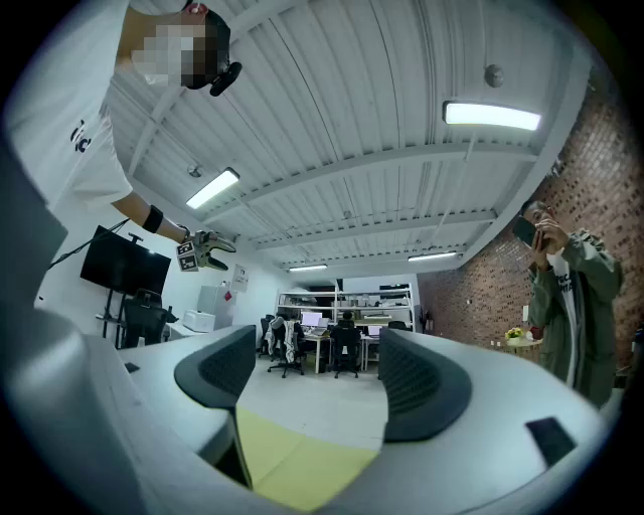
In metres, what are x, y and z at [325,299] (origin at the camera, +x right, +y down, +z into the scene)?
(0.171, 1.382, 4.611)

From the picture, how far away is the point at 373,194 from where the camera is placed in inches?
81.80

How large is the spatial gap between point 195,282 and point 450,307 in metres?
6.573

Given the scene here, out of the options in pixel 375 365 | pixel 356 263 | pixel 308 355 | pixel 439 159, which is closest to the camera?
pixel 439 159

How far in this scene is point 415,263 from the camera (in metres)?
3.816

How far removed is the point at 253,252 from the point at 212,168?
2.247m

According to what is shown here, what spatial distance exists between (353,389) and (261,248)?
11.192ft

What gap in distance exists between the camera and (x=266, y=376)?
2045 mm

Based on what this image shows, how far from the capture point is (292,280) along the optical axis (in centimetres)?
486.4

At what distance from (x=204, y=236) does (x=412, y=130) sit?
1.942 meters

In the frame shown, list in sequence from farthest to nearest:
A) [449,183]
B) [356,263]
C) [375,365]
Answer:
[356,263]
[375,365]
[449,183]

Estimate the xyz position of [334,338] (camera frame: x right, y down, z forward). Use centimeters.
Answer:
(27.6, 158.8, 266.9)

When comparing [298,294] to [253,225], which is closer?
[253,225]

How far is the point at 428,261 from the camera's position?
3.692 metres

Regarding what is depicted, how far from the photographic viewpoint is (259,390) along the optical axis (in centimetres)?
155.3

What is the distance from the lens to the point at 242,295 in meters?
3.128

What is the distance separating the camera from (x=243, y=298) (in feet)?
10.326

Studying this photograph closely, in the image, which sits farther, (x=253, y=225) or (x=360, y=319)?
(x=360, y=319)

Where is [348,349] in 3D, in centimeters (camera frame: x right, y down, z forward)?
(52.0, 172.3, 248.5)

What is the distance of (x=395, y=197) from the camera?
6.835 feet

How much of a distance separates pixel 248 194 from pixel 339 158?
1464mm

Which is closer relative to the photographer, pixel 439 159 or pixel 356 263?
pixel 439 159

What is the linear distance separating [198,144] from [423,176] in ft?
9.466
